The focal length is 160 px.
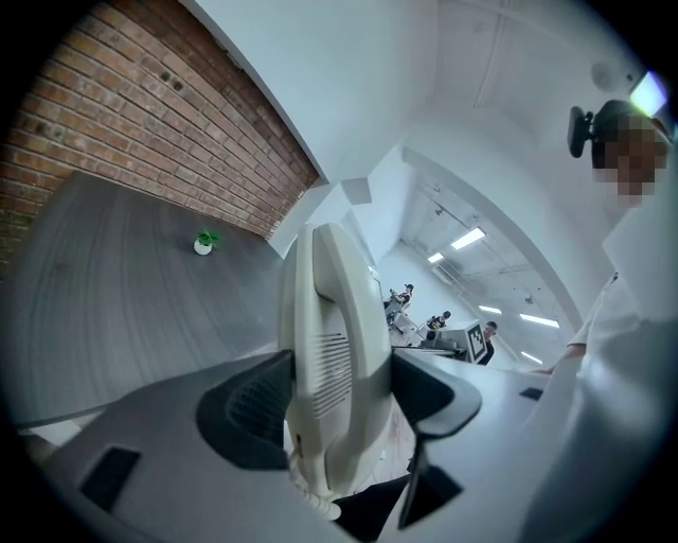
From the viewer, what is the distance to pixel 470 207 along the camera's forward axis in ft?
7.27

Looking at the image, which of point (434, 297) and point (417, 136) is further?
point (434, 297)

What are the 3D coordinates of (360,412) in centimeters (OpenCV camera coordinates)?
(1.1, 7.4, 6.8)

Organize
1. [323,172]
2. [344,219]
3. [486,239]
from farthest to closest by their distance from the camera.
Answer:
[486,239] > [344,219] > [323,172]

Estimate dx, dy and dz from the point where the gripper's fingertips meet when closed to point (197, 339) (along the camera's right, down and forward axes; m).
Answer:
(-0.309, 0.090, 0.150)

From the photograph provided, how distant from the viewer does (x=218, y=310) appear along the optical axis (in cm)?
36.8

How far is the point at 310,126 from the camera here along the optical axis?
68.9cm

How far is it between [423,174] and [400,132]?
5.859 ft

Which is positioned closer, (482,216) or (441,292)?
(482,216)

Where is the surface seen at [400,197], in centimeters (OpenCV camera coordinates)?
(114.9, -139.5, 271.6)

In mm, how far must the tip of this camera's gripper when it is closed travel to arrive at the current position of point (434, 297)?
5931

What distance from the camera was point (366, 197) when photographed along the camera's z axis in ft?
4.48

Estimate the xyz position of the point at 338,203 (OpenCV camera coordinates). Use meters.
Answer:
(-0.006, -0.609, 1.335)

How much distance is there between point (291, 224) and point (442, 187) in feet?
8.86

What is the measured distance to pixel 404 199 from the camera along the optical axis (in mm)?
2938

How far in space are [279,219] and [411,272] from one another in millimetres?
5027

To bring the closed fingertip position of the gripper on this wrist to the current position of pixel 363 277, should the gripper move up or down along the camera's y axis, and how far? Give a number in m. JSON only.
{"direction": "up", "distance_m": 0.051}

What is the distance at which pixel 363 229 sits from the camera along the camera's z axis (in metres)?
2.40

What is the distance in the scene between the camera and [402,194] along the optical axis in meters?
2.63

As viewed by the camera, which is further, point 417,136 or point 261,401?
point 417,136

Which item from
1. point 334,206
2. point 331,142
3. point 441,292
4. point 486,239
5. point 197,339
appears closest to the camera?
point 197,339

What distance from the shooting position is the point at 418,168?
1.25 meters

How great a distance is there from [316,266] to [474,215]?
3481 millimetres

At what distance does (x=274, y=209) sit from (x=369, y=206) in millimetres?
1284

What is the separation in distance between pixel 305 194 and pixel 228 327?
1.15 metres

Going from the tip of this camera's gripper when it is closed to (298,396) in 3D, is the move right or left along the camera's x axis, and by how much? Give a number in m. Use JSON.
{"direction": "left", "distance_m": 0.032}

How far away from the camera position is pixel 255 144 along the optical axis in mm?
668
